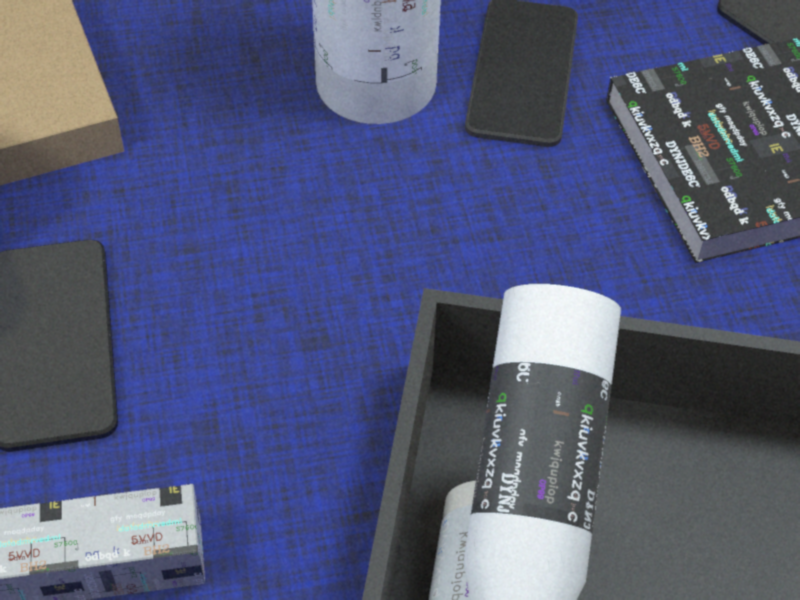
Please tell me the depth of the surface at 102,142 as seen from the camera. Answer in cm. 95.7
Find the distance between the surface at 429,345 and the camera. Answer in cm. 79.7
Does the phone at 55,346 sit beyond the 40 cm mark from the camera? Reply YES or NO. YES
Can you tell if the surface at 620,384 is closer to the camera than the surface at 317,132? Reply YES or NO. YES
